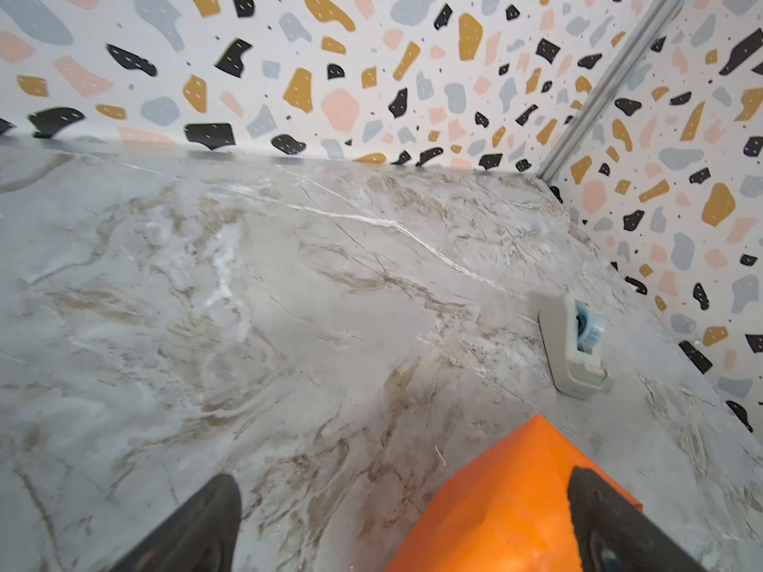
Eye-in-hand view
Query: Relative to the claw's center line in the wrist camera, how far up or down is the wrapping paper at x=498, y=520?
A) up 9 cm
B) down 9 cm
Result: B
Query: In the direction the gripper is pointing, how far off is the wrapping paper at x=498, y=520?
A) 5 cm
B) 2 cm
Result: A
Query: By how much, and which way, is the wrapping paper at x=498, y=520 off to the side of the gripper?
A) right 5 cm
B) left 5 cm
Result: A
